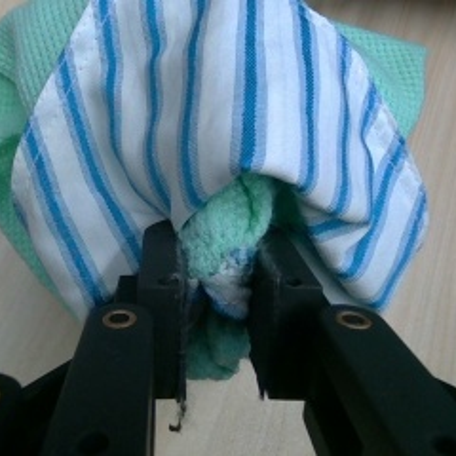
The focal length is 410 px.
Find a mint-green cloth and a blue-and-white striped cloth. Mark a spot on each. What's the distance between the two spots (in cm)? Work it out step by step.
Mint-green cloth: pixel (228, 228), depth ~ 8.7 cm
Blue-and-white striped cloth: pixel (219, 105), depth ~ 7.7 cm
Offset in the image plane ~ 2.3 cm
Depth offset = 8.7 - 7.7 = 1.0 cm
Straight-line distance = sqrt(offset in the image plane**2 + depth offset**2) = sqrt(2.3**2 + 1.0**2) = 2.5 cm
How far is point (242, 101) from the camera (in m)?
0.076
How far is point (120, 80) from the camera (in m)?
0.089
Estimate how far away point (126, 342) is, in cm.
6.4
